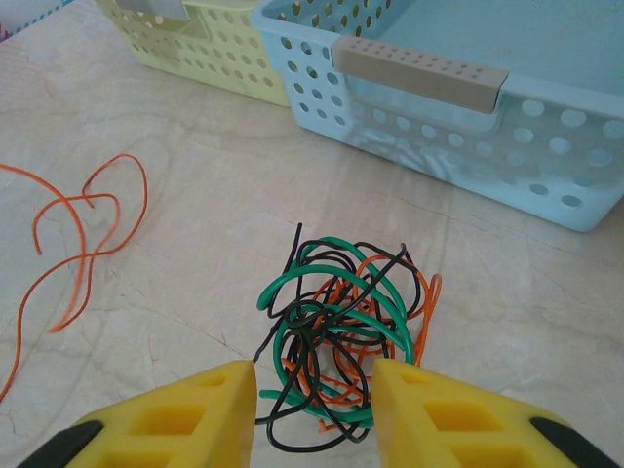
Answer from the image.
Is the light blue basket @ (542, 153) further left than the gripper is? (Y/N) N
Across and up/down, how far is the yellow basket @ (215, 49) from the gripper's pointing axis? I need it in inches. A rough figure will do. left: 3 / up: 3
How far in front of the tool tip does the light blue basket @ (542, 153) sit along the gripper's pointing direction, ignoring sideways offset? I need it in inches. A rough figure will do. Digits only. 4
